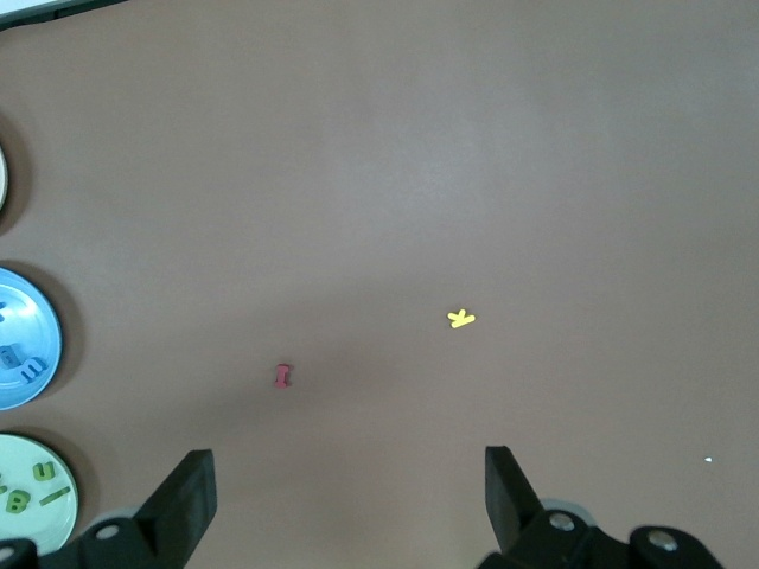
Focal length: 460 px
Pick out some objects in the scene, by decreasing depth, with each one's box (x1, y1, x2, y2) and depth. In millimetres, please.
white plate: [0, 434, 78, 555], 640 mm
blue plate: [0, 268, 62, 410], 613 mm

